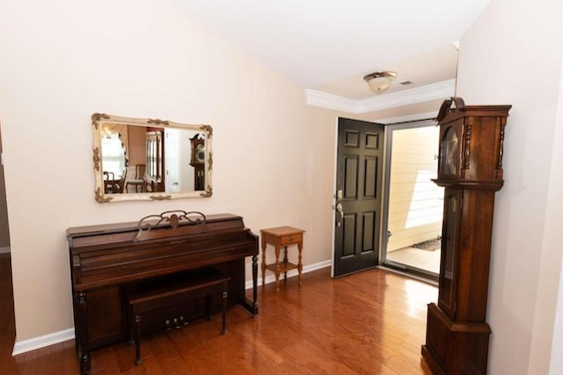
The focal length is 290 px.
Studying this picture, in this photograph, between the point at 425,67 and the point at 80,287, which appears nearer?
the point at 80,287

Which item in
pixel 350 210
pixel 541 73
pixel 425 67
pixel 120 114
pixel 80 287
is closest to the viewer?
pixel 541 73

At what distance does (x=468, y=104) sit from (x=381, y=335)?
2.00m

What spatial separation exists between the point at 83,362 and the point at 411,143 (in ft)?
16.8

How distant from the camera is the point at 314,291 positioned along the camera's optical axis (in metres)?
3.43

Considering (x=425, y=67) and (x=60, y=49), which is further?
(x=425, y=67)

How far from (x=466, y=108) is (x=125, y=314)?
2.88m

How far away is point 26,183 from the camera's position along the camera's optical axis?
2.17 m

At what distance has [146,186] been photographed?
2.71 m

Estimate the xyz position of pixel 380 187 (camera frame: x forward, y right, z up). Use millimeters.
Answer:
(4218, 1423, -11)

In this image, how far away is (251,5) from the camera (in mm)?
2490

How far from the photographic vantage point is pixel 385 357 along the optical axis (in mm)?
2221

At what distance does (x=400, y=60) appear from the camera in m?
2.90

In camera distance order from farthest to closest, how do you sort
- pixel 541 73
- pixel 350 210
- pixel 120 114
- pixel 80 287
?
pixel 350 210 > pixel 120 114 > pixel 80 287 > pixel 541 73

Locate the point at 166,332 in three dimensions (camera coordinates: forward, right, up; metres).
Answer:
(2.53, -1.01, -1.28)

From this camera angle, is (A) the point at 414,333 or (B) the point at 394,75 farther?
(B) the point at 394,75

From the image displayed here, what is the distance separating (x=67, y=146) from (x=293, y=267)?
2.58 metres

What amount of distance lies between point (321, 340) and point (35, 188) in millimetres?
2555

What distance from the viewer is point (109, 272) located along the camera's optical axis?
210 cm

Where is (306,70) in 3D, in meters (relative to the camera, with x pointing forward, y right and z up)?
(3.37, 0.29, 1.33)

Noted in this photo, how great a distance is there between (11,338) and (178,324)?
1308 mm

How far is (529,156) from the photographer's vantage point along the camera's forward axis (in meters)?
1.60

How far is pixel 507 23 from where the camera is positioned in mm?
1802
